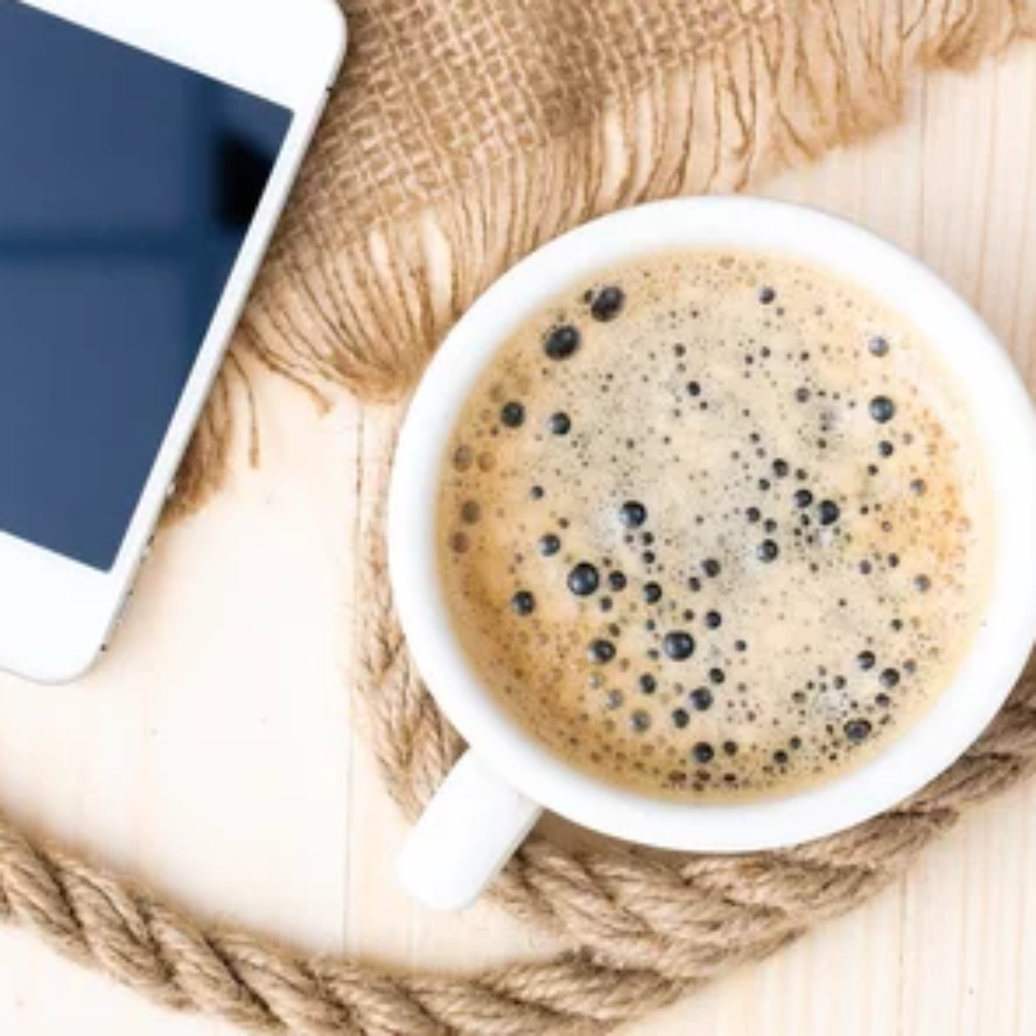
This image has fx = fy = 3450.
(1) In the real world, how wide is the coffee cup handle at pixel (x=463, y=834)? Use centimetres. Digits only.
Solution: 1.3
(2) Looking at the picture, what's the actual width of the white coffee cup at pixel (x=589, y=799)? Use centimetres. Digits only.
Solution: 9.2
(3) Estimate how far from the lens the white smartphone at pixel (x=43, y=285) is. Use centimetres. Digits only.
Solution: 52.9
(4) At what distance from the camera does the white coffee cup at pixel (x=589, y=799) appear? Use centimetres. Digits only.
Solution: 49.0
